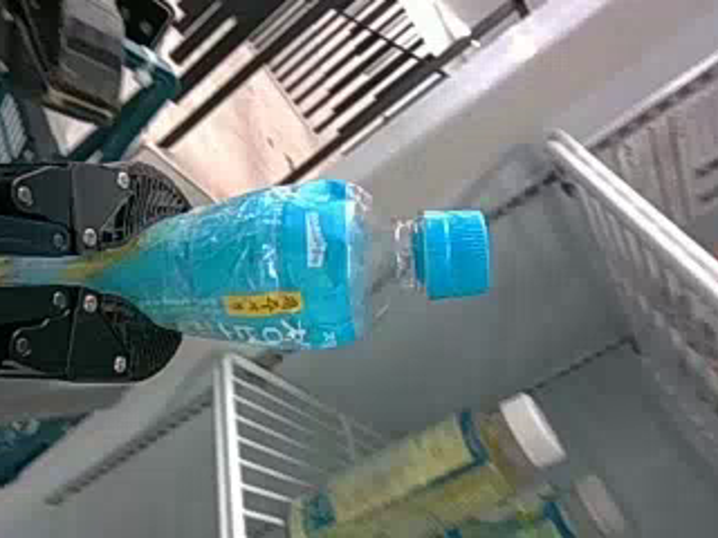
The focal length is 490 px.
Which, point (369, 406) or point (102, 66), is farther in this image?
point (369, 406)

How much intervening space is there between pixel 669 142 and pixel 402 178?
200mm

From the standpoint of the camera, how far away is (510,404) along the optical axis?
11.57 inches

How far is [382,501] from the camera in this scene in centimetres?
29.4

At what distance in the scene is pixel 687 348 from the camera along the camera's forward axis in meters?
0.34

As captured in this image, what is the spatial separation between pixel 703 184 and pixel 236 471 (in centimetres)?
41.3

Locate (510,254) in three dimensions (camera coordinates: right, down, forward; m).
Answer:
(0.120, -0.012, 0.395)

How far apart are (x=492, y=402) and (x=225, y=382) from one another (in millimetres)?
328

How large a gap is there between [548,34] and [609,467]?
430 millimetres

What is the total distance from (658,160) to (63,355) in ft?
1.30

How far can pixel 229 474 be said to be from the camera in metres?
0.30

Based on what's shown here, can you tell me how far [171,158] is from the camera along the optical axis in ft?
3.56

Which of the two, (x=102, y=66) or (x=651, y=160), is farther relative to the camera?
(x=651, y=160)

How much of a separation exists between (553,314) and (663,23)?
0.26 m

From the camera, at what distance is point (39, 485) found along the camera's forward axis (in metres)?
0.46

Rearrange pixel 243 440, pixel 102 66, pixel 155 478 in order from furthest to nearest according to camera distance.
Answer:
1. pixel 155 478
2. pixel 243 440
3. pixel 102 66

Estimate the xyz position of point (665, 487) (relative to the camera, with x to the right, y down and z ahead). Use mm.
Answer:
(291, 209, 477)

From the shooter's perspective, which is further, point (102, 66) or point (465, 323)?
point (465, 323)

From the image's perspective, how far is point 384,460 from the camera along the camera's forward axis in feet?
1.01

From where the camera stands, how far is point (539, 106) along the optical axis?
12.18 inches

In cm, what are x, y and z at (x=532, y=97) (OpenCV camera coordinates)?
(10.7, -10.6, 30.4)

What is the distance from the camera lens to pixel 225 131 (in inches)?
59.98

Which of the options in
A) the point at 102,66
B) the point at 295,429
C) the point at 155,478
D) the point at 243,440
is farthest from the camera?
the point at 155,478
